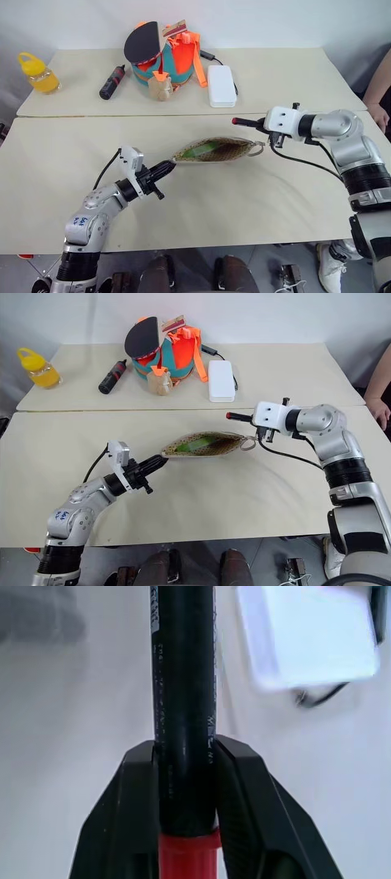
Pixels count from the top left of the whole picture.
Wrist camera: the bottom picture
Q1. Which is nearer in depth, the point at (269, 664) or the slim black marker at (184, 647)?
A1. the slim black marker at (184, 647)

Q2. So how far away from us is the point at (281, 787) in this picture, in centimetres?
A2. 7.7 centimetres

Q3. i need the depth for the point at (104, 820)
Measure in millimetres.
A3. 66 millimetres

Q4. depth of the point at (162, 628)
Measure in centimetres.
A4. 8.8 centimetres

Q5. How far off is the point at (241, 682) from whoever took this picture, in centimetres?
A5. 26.9 centimetres

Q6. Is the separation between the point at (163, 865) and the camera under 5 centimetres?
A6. no

